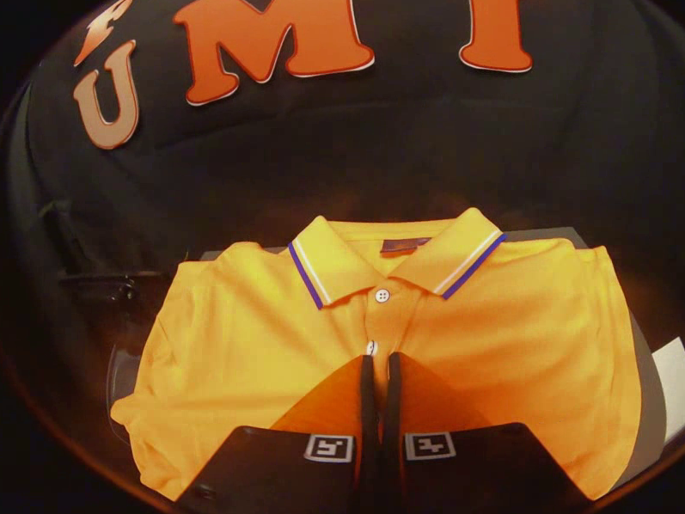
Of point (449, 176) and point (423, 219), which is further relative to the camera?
point (423, 219)

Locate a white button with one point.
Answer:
(382, 296)

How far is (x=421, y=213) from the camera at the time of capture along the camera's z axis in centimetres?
61.1

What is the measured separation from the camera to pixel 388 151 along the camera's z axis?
50.5cm

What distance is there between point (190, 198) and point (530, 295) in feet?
2.343

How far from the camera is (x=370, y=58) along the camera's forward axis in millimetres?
358

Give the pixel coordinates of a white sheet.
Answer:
[675, 397]

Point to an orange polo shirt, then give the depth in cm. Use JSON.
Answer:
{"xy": [511, 341], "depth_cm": 12.8}

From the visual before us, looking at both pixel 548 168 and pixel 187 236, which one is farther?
pixel 187 236

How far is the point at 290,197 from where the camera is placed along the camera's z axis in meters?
0.599

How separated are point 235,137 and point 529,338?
0.594 metres

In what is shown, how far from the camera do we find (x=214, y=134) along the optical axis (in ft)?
1.573

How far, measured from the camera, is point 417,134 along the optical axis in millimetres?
471

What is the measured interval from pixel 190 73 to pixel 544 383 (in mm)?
701

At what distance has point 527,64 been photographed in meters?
0.307

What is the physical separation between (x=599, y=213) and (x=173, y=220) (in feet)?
4.056

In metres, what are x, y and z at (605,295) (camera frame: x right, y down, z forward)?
(0.183, 0.036, 0.126)

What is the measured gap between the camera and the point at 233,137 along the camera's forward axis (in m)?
0.487

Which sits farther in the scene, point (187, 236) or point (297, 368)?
point (187, 236)

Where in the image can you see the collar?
[339, 260]

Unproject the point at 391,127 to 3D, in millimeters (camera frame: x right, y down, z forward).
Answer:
(86, -281, 465)
